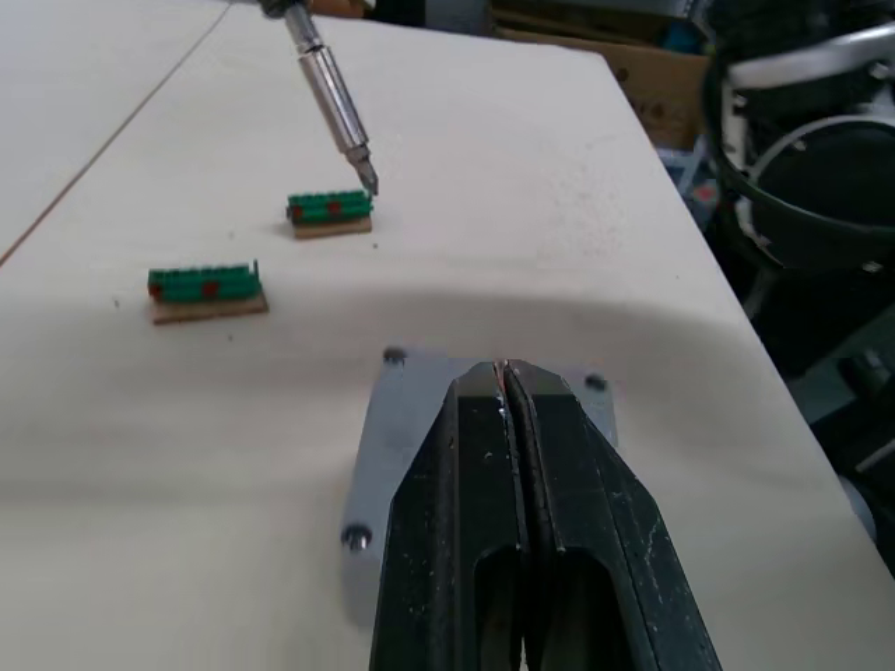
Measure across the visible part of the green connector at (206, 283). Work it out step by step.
Physical size ≈ 4.7 cm
Edges: (148, 288), (258, 280)
Size in the image = √((258 − 148)² + (288 − 280)²) = 110 px
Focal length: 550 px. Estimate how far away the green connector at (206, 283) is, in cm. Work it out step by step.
Distance from the camera = focal length × physical size / size in the image = 550 × 4.7 / 110 = 23.5 cm
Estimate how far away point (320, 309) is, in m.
0.267
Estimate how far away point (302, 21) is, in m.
0.147
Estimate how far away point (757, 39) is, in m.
0.232
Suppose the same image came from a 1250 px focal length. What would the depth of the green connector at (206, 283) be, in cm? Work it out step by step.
Distance from the camera = focal length × physical size / size in the image = 1250 × 4.7 / 110 = 53.4 cm
